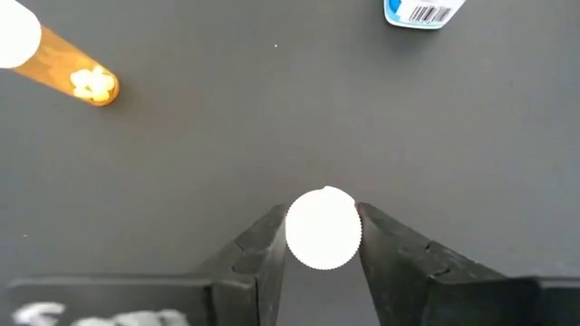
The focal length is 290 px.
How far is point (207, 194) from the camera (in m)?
0.165
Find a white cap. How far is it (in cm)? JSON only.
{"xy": [21, 32], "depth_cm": 11.6}
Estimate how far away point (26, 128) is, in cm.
17.3
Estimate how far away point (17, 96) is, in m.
0.175
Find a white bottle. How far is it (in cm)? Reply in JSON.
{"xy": [413, 14], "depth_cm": 15.3}
